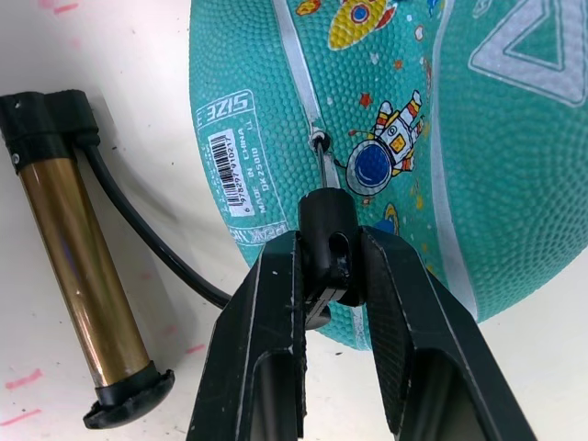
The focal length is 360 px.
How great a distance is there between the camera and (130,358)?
19.7 centimetres

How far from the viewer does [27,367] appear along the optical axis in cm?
21.7

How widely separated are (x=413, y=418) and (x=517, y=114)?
7.5 centimetres

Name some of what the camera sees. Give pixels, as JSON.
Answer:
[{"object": "needle", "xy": [322, 167]}]

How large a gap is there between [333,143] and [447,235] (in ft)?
0.151

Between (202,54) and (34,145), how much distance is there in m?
0.118

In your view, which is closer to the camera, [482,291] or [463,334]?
[463,334]

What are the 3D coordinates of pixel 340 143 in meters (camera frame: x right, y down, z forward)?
(0.015, -0.024, 0.120)

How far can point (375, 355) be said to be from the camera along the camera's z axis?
0.273 ft

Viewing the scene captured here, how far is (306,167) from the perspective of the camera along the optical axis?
122 mm

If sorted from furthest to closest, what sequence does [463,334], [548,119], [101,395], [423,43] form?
[101,395], [423,43], [548,119], [463,334]

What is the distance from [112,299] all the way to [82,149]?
8.8 centimetres

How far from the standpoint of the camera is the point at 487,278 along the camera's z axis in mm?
104

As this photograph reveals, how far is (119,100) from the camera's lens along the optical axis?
0.722ft

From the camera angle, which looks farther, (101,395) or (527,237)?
(101,395)

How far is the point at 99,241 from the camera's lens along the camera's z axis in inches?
7.86

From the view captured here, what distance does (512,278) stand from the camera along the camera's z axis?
10.4 cm

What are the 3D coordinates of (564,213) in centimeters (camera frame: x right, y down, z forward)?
(7.0, -0.1, 9.2)
